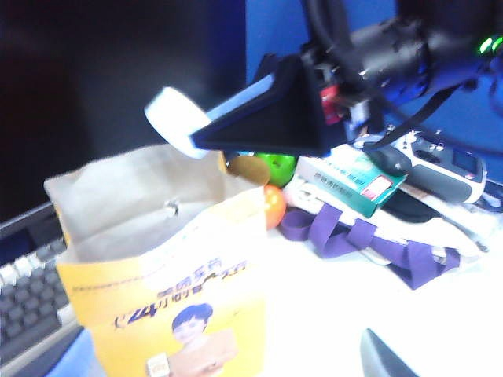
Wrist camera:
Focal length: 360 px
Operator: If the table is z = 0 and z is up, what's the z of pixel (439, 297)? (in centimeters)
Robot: Its height is 0.0cm.
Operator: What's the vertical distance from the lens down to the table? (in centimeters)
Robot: The camera is at 44.7cm.
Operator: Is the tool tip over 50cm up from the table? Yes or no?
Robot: No.
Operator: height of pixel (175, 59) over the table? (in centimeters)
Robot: Its height is 29.1cm.
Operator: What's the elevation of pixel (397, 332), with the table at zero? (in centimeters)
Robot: It's 0.0cm up.
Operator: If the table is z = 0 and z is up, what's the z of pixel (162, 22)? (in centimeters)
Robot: Its height is 33.6cm.
